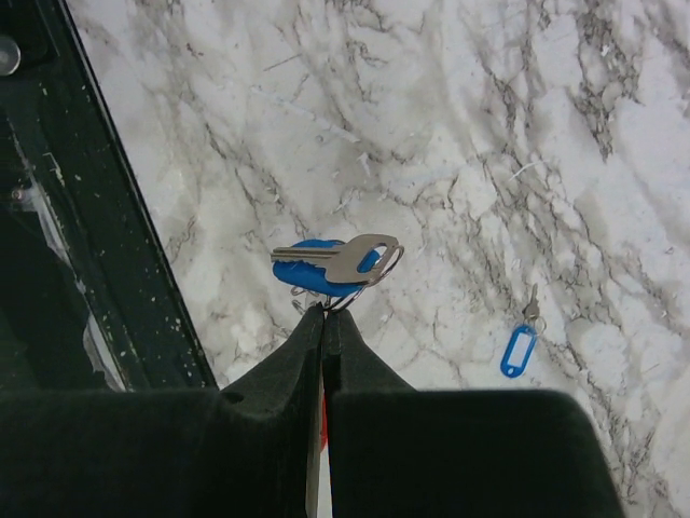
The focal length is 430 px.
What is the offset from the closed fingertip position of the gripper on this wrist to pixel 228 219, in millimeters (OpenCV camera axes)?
(-88, -51, 190)

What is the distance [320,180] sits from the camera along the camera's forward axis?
0.342m

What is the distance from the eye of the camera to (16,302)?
32.9cm

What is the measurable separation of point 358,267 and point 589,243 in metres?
0.312

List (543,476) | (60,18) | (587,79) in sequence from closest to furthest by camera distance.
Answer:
(543,476), (60,18), (587,79)

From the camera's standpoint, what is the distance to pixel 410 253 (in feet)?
1.167

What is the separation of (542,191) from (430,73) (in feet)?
0.449

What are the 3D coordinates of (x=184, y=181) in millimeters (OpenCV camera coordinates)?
(-127, -62, 333)

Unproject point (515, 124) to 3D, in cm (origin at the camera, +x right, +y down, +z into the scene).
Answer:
(14.1, -11.3, 35.1)

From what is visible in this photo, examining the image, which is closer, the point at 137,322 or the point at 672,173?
the point at 137,322

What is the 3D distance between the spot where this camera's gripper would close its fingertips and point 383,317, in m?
0.216

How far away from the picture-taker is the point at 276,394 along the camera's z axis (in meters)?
0.075

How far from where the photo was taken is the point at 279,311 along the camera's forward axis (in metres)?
0.352

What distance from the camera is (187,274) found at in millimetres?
341

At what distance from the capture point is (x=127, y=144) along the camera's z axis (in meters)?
0.325

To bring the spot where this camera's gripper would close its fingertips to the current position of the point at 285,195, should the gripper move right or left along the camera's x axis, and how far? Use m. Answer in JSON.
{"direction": "left", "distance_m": 0.043}

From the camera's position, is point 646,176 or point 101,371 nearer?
point 101,371

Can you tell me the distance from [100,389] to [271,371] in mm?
326

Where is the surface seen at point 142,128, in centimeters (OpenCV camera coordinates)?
(-15.8, -10.2, 32.5)

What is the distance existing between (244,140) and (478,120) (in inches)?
7.51

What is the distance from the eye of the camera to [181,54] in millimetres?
321

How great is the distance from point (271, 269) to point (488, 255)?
184 mm

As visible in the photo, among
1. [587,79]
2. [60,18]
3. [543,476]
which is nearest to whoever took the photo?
[543,476]

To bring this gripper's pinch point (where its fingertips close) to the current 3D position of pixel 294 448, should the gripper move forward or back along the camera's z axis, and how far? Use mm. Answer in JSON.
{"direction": "back", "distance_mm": 100}

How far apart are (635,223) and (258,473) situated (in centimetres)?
42.4

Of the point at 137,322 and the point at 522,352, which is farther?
the point at 522,352

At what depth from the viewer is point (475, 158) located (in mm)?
352
